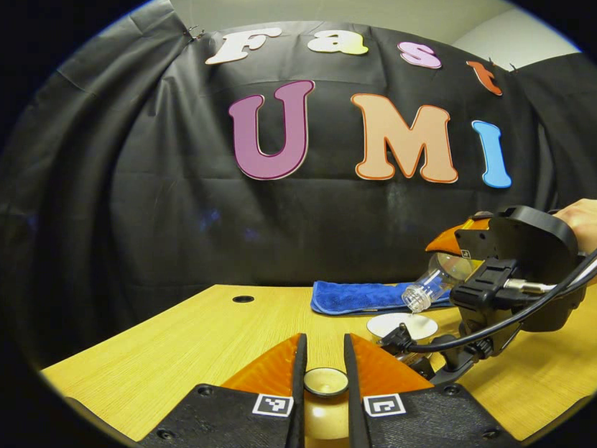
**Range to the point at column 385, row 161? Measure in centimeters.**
That's 59.7 centimeters.

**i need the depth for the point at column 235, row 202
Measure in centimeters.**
Its depth is about 66.2 centimeters.

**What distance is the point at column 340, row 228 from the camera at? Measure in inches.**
24.9 inches from the camera.

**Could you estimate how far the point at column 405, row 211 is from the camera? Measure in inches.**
Roughly 24.0 inches from the viewpoint.

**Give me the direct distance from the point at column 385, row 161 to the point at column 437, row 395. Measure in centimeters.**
I get 64.3 centimeters.

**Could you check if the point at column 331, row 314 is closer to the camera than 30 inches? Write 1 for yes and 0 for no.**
1

